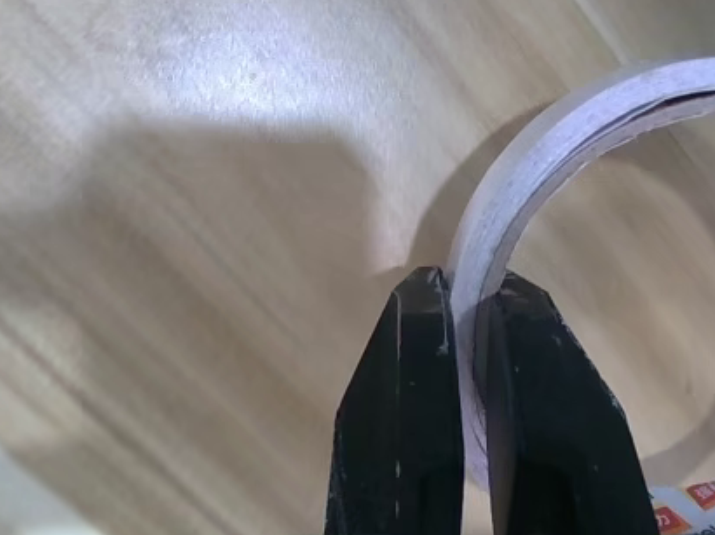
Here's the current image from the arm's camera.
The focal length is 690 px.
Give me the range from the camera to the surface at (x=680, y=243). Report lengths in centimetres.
Seen from the camera, the surface at (x=680, y=243) lies at a depth of 14.3 centimetres.
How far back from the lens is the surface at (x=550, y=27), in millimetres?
In this image, the depth of the surface at (x=550, y=27) is roughly 133 millimetres.
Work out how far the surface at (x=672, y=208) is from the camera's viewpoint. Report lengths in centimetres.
The estimated depth of the surface at (x=672, y=208) from the camera is 14.2 centimetres.
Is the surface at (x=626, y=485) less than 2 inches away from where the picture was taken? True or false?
false
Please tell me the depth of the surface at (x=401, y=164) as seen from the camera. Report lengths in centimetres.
From where the picture was taken, the surface at (x=401, y=164) is about 13.0 centimetres away.
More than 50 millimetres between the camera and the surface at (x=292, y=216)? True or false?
true
